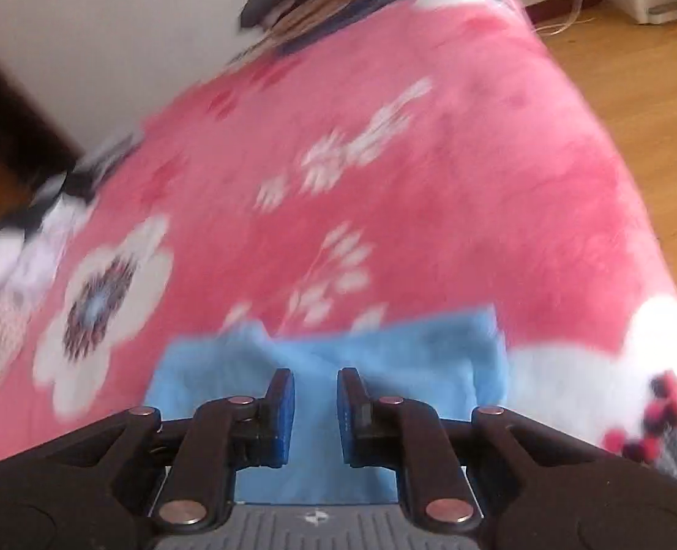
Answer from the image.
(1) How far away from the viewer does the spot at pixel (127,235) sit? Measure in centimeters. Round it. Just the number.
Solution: 53
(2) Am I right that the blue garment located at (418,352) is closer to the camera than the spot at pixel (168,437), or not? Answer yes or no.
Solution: No
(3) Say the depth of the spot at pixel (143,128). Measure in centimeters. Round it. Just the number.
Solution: 85
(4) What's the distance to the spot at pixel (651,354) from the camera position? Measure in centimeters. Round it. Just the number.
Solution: 16
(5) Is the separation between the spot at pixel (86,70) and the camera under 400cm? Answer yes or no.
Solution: Yes
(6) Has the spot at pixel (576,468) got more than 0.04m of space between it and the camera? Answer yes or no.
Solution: Yes
